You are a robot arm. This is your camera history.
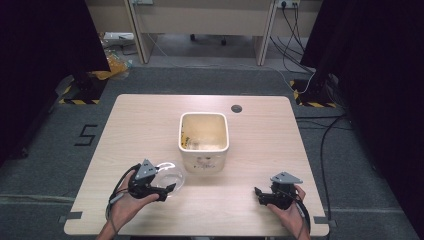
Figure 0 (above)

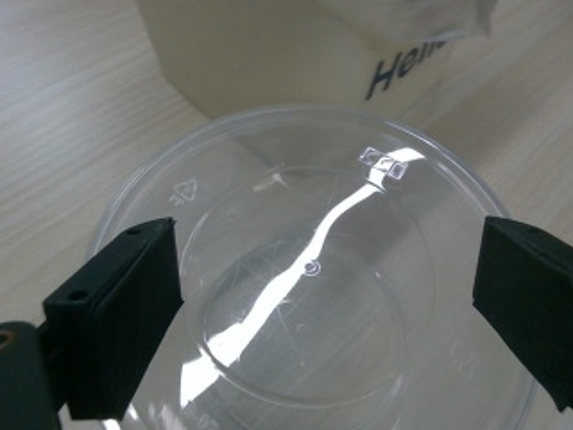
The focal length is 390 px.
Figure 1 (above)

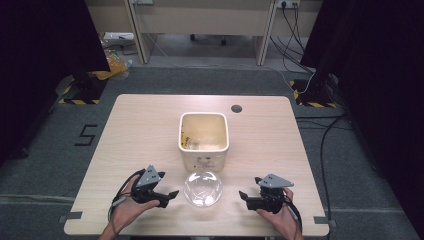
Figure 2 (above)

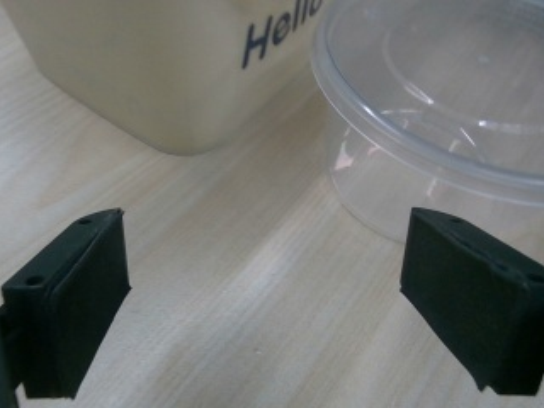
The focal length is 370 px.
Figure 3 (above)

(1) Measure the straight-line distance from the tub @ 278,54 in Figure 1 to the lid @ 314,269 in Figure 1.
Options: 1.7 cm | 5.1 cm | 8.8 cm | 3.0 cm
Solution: 8.8 cm
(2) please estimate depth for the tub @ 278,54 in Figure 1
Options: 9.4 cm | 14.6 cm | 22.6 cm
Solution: 14.6 cm
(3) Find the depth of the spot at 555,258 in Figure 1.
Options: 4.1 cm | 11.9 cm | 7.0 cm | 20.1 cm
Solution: 7.0 cm
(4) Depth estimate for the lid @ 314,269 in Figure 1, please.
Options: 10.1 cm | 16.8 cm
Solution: 16.8 cm
